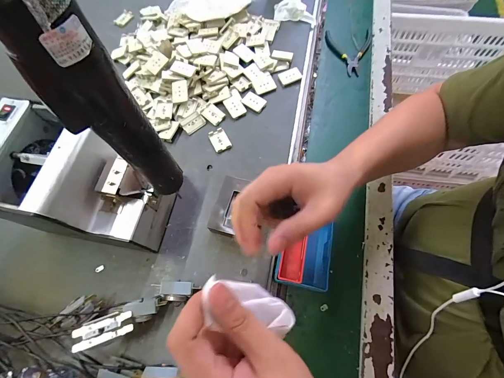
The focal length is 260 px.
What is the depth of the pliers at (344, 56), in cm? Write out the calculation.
Edges: (325, 30), (357, 76)
Real size parallel to the image plane ≈ 11.4 cm
Size in pixels = √((357 − 325)² + (76 − 30)²) = 56 px
Depth = focal length × real size ÷ size in pixels = 260 × 11.4 ÷ 56 = 52.9 cm
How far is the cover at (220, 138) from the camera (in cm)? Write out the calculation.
Edges: (214, 130), (224, 151)
Real size parallel to the image plane ≈ 3.7 cm
Size in pixels = √((224 − 214)² + (151 − 130)²) = 23 px
Depth = focal length × real size ÷ size in pixels = 260 × 3.7 ÷ 23 = 41.8 cm
